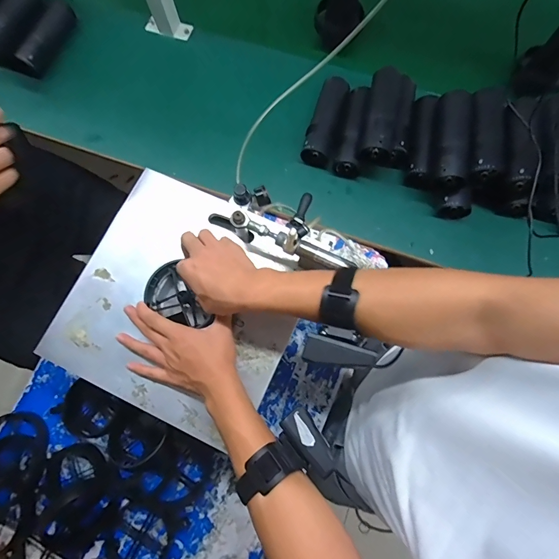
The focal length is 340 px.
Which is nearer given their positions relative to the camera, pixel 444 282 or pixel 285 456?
pixel 444 282

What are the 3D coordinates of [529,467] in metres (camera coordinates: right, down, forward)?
(0.157, 0.118, 0.216)

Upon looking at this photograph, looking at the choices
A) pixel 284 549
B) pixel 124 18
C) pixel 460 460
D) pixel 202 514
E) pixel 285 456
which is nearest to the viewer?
pixel 460 460

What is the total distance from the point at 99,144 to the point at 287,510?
27.46 inches

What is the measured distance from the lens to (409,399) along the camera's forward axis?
13.79 inches

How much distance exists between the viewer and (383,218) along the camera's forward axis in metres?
0.634

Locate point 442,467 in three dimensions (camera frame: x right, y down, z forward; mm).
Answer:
(133, 153, 279)

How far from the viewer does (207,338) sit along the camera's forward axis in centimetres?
40.7

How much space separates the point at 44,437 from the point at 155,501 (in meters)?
0.218

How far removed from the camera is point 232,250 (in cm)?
41.5

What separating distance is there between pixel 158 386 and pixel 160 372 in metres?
0.028

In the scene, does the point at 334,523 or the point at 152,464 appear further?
the point at 152,464

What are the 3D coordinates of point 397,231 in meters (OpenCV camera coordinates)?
(0.217, -0.089, 0.628)

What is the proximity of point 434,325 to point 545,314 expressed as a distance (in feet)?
0.258

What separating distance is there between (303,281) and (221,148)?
1.390ft

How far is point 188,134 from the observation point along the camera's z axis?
65.0 cm

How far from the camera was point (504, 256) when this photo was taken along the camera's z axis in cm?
59.7

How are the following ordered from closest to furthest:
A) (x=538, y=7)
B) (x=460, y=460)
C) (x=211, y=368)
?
(x=460, y=460), (x=211, y=368), (x=538, y=7)

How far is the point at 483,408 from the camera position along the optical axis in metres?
0.266

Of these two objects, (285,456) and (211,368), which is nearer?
(285,456)

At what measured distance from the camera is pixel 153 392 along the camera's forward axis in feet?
1.443

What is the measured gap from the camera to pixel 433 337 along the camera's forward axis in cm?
30.2

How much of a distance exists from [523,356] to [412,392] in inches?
4.76
